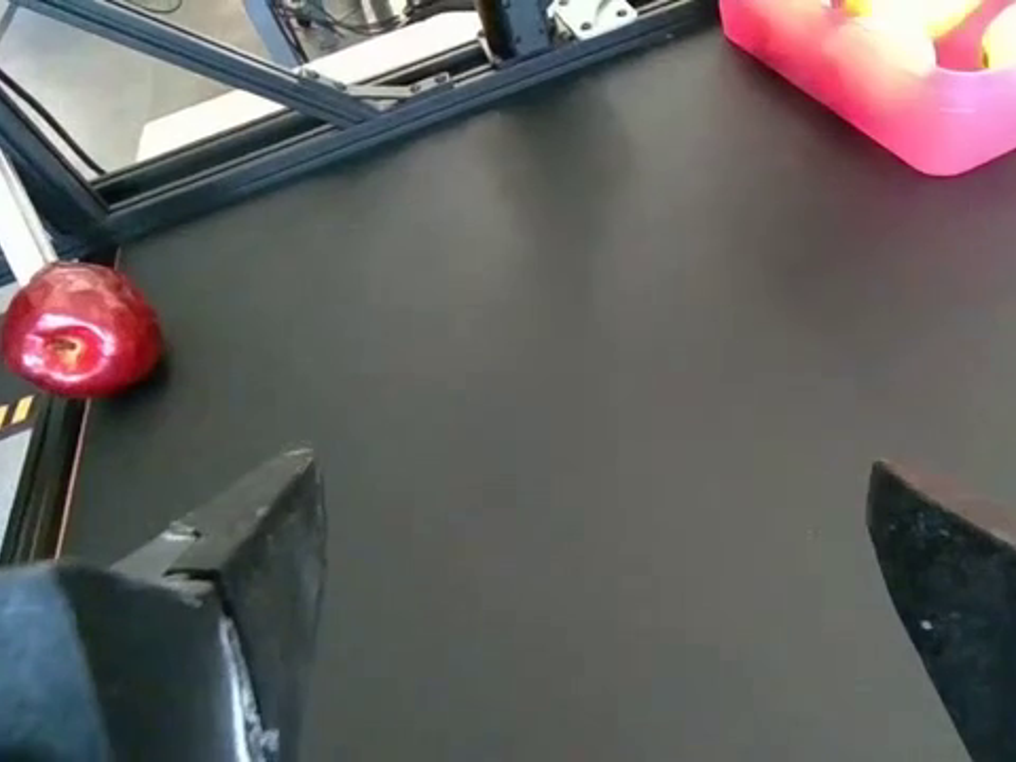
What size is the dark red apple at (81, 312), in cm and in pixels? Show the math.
Physical size ≈ 7.5 cm
Edges: (81, 263), (81, 396)
Size in pixels = 396 - 263 = 133 px
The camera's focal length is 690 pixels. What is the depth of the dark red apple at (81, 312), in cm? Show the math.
Depth = focal length × physical size / size in pixels = 690 × 7.5 / 133 = 38.9 cm
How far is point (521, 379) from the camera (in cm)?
35.4
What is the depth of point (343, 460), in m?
0.344
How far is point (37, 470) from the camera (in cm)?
38.1
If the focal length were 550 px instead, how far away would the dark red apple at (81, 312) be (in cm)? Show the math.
Depth = focal length × physical size / size in pixels = 550 × 7.5 / 133 = 31.0 cm
